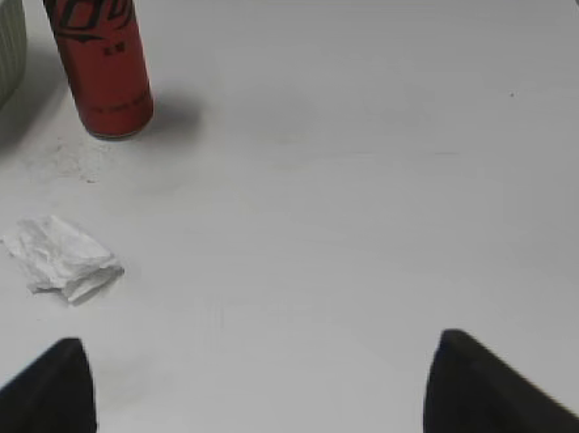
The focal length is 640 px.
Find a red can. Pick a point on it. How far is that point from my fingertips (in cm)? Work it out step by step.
Where the fingertips would meet: at (263, 388), depth ≈ 12.1 cm
Red can: at (98, 49), depth ≈ 40.2 cm
Ahead = object depth - fingertip depth = 40.2 - 12.1 = 28.1 cm
Right of the fingertips ≈ -10.5 cm
Down from the fingertips ≈ -15.3 cm
Total distance = sqrt(ahead^2 + right^2 + down^2) = sqrt(28.1^2 + (-10.5)^2 + (-15.3)^2) = 33.7 cm
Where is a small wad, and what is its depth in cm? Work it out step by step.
Location: (60, 258)
Edge pixels: (27, 278), (89, 236)
Size in pixels = sqrt((89 - 27)^2 + (278 - 236)^2) = 75 px
Physical size ≈ 4.4 cm
Depth = focal length * physical size / size in pixels = 640 * 4.4 / 75 = 37.5 cm
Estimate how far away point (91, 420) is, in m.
0.12
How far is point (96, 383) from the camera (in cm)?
33.9
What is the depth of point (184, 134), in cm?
45.9
